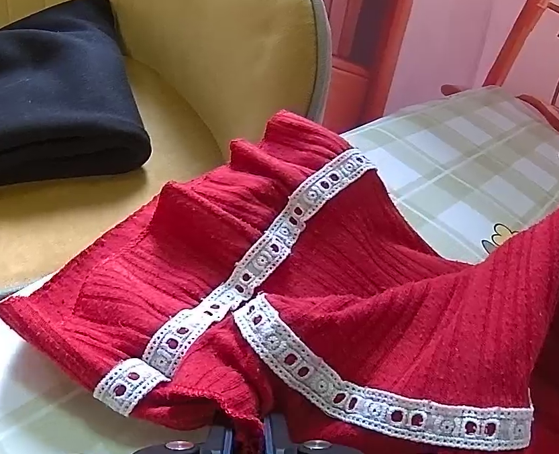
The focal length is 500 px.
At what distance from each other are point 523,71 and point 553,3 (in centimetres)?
9.0

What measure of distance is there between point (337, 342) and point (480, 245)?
5.41 inches

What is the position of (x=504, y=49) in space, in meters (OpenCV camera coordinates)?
(0.250, -0.204, 0.507)

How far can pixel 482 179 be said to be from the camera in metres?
0.307

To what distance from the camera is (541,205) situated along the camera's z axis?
30.6cm

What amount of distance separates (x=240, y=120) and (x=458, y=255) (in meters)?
0.157

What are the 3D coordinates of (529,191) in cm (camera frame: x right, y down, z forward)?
(16.7, -2.9, 31.3)

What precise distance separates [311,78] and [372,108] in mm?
385

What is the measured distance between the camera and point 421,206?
0.269 metres

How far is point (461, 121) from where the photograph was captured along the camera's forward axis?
14.44 inches

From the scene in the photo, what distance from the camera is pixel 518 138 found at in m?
0.375

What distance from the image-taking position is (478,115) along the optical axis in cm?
38.6

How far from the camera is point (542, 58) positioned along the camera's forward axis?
1.596ft

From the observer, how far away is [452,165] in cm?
31.0
